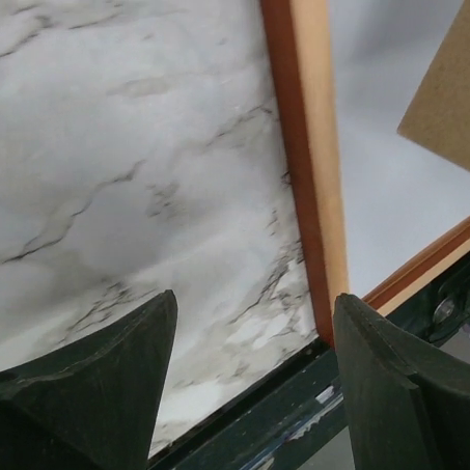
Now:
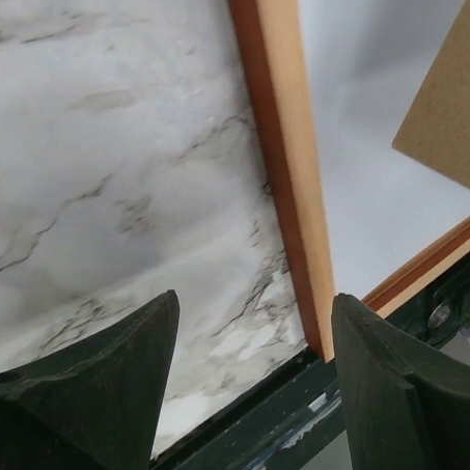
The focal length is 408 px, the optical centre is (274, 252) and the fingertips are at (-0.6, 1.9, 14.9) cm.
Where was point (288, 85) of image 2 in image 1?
[315, 77]
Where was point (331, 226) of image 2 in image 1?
[345, 217]
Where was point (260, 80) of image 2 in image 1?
[287, 71]
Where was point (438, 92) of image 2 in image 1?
[446, 75]
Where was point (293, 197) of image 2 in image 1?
[313, 186]
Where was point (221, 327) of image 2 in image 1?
[238, 314]
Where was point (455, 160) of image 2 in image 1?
[463, 145]
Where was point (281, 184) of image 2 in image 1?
[299, 174]
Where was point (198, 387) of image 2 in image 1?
[213, 374]
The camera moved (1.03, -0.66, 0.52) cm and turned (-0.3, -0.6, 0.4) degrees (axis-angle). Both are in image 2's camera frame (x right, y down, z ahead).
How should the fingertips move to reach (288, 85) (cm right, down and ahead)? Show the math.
In image 1: (315, 77)
Lens distortion: small
With the camera's turn undone = (315, 77) rotated by (0.3, 0.6, -0.4) degrees = (318, 74)
Shift in x = 318 − 288 = 30 px
Pixels from centre = 318 − 274 = 44 px
Depth = (focal length × move right − pixels from centre × move ahead) ÷ shift = (408 × 1.03 − 44 × 0.52) ÷ 30 = (420.24 − 22.88) ÷ 30 = 397.36 ÷ 30 = 13.2 cm
Right of the camera = (x − centre x) × depth ÷ focal length = (288 − 274) × 13.2 ÷ 408 = 0.5 cm
Down from the camera = (y − centre y) × depth ÷ focal length = (85 − 252) × 13.2 ÷ 408 = -5.4 cm
Offset = (right, down, depth) − fingertips = (0.5, -5.4, 13.2) − (-0.6, 1.9, 14.9) = (1.1, -7.3, -1.7) cm
If I closed now, would that point be between the fingertips? no
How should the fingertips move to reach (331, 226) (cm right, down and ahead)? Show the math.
In image 1: (345, 217)
Lens distortion: small
With the camera's turn undone = (345, 217) rotated by (0.3, 0.6, -0.4) degrees = (349, 214)
Shift in x = 349 − 331 = 18 px
Pixels from centre = 349 − 274 = 75 px
Depth = (focal length × move right − pixels from centre × move ahead) ÷ shift = (408 × 1.03 − 75 × 0.52) ÷ 18 = (420.24 − 39) ÷ 18 = 381.24 ÷ 18 = 21.2 cm
Right of the camera = (x − centre x) × depth ÷ focal length = (331 − 274) × 21.2 ÷ 408 = 3.0 cm
Down from the camera = (y − centre y) × depth ÷ focal length = (226 − 252) × 21.2 ÷ 408 = -1.4 cm
Offset = (right, down, depth) − fingertips = (3.0, -1.4, 21.2) − (-0.6, 1.9, 14.9) = (3.6, -3.3, 6.3) cm
If I closed now, would that point be between the fingertips? no
